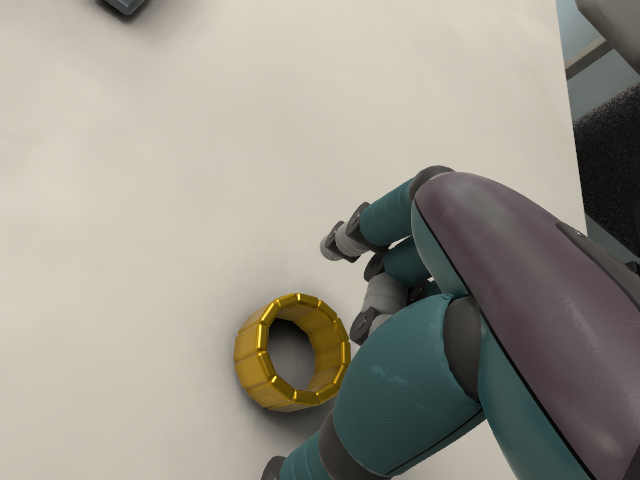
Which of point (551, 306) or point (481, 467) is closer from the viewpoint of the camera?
point (551, 306)

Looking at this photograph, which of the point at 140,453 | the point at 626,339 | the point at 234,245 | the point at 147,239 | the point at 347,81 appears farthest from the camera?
the point at 347,81

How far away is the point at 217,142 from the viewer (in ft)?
0.845

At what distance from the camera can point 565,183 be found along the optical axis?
0.501 metres

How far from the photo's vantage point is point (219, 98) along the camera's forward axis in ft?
0.891

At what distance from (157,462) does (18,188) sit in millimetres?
123

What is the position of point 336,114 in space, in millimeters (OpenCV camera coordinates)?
(12, -88, 327)

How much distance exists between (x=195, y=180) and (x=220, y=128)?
0.041 m

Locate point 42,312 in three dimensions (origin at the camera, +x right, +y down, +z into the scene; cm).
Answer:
(-10.6, 2.8, 17.7)

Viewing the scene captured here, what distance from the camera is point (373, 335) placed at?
109mm

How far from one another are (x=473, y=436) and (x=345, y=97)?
242 millimetres

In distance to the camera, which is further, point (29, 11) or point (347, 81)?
point (347, 81)

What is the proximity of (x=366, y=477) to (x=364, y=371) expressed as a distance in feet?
0.096

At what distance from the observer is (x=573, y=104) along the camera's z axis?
6.385 ft

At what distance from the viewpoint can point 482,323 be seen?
0.298ft

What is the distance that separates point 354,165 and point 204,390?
0.179 metres

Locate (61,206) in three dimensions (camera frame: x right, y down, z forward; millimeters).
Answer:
(-109, -14, 197)

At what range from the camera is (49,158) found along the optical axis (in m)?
0.202

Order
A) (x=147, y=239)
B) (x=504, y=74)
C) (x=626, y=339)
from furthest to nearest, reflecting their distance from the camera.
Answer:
(x=504, y=74) → (x=147, y=239) → (x=626, y=339)

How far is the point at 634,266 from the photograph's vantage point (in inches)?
34.31

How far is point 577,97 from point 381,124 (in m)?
1.968

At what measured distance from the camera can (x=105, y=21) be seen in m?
0.248

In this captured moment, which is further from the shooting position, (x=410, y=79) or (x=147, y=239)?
(x=410, y=79)
